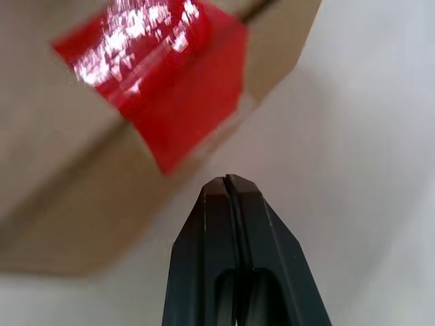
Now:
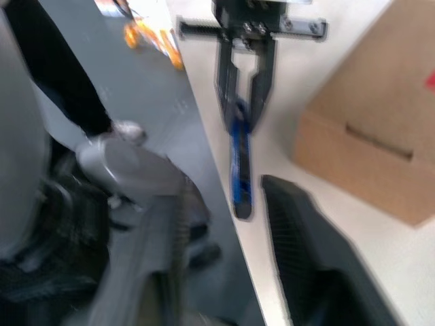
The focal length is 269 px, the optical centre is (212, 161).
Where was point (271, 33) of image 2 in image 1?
out of view
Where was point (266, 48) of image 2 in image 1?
out of view
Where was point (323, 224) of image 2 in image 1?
on the gripper
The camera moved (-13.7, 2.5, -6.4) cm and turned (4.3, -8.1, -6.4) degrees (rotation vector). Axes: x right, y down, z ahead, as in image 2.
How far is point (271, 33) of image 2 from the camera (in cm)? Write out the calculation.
In image 1: out of view, so can't triangulate
Estimated depth: about 19.0 cm
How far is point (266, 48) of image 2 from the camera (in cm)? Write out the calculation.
In image 1: out of view, so can't triangulate
Estimated depth: about 19.4 cm
